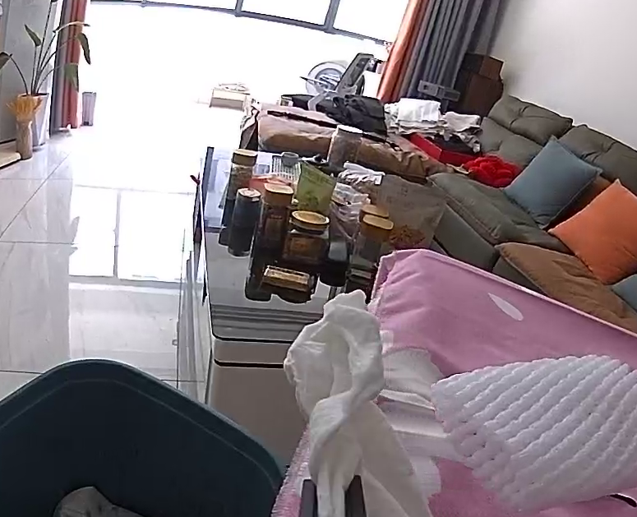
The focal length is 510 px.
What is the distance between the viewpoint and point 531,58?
310.9 cm

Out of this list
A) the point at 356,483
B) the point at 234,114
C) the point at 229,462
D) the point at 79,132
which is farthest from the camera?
the point at 234,114

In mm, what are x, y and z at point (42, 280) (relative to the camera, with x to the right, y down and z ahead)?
(-961, 37, 1583)

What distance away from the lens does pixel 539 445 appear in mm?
156

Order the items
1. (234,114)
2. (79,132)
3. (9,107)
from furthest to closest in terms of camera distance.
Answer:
(234,114) → (79,132) → (9,107)

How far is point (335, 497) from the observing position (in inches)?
3.92

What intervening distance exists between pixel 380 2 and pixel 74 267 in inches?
165.51

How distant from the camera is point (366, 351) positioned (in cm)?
13.4

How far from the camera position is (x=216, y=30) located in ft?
14.681

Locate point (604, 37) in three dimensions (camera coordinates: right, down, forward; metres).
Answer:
(1.626, -1.395, 2.434)

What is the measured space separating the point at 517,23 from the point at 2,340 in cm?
370.1

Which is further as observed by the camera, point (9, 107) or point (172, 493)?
point (9, 107)

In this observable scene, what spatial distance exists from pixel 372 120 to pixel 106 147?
1691mm

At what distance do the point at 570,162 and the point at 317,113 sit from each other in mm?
1494

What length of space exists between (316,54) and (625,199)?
370.9 cm

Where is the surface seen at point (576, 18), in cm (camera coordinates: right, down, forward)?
(158.9, -162.4, 267.3)

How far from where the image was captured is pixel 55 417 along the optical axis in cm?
29.8

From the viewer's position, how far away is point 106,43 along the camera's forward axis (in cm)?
410.6

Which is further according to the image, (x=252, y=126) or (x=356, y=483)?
(x=252, y=126)

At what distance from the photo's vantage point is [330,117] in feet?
9.866

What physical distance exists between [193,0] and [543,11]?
10.153ft

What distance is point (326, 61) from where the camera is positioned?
4733mm
